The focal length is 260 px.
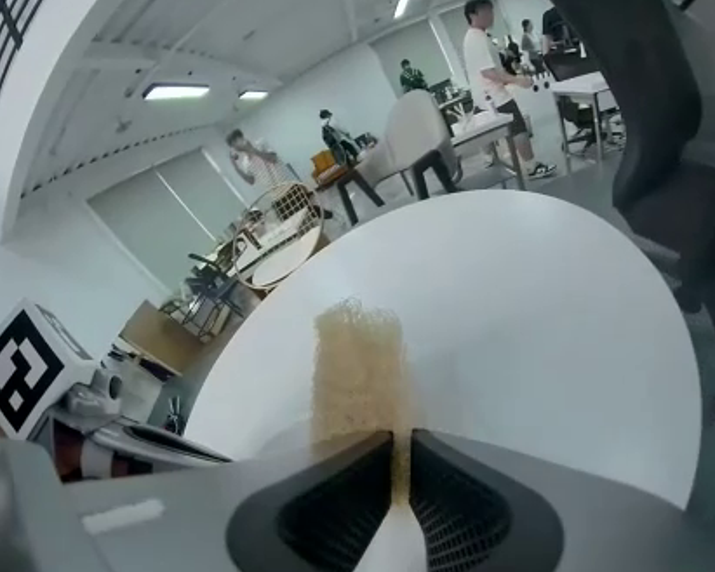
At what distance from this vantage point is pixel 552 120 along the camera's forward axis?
2604 mm

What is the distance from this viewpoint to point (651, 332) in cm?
9.3

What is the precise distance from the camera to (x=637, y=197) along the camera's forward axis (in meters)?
0.382

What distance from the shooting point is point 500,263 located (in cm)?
21.4

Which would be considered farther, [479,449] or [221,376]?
[221,376]

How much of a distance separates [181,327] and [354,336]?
3.731 metres

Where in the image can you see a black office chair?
[682,133]

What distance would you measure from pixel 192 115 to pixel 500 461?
566.3 centimetres

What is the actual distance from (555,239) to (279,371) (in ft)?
1.053

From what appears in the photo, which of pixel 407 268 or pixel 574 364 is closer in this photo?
pixel 574 364

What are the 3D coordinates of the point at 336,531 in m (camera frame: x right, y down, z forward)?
(-0.010, 0.081, 0.068)

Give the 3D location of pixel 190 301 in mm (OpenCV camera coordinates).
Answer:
(-2149, 174, 3214)

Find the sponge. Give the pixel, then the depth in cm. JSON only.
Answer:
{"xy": [362, 372], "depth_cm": 12.4}

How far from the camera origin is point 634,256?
0.128 meters

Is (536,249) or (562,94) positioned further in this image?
(562,94)

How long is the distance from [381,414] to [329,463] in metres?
0.045

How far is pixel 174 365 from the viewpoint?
8.797 feet

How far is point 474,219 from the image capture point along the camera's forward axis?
28.3cm

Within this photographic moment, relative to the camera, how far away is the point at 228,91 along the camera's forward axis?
3.888 m
